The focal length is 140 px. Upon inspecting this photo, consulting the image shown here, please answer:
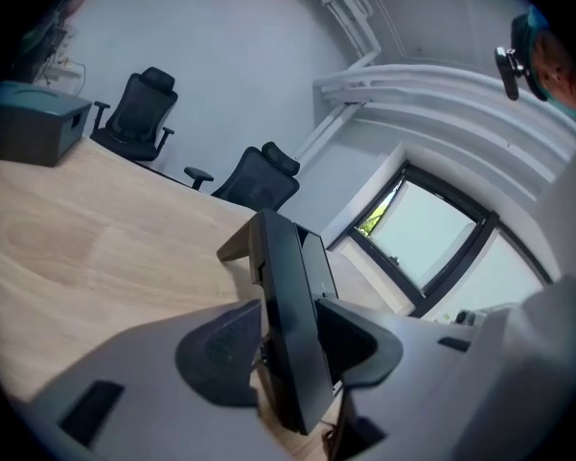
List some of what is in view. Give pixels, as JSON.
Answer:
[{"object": "handset", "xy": [278, 265]}]

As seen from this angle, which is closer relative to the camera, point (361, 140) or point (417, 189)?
point (417, 189)

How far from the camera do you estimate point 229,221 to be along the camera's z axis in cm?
26.7

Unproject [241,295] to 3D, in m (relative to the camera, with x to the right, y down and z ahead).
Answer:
(-0.052, 0.074, 0.153)

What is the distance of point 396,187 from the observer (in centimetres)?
115.9

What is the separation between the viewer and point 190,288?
0.385ft

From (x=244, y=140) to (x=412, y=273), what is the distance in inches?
83.18

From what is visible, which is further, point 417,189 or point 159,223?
point 417,189

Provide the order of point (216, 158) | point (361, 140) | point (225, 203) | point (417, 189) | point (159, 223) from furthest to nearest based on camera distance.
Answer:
point (216, 158)
point (361, 140)
point (417, 189)
point (225, 203)
point (159, 223)

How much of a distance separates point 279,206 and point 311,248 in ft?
3.004

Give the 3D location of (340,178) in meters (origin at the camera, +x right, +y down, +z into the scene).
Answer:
(0.468, -0.463, 1.207)

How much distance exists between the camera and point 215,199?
0.977 feet

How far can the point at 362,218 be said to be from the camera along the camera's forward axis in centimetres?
121.3

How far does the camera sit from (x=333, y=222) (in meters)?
1.138

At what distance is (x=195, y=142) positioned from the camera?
1177 millimetres

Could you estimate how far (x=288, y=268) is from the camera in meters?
0.116

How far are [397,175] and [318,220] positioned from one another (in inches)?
32.79

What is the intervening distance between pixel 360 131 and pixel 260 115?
104.8 centimetres
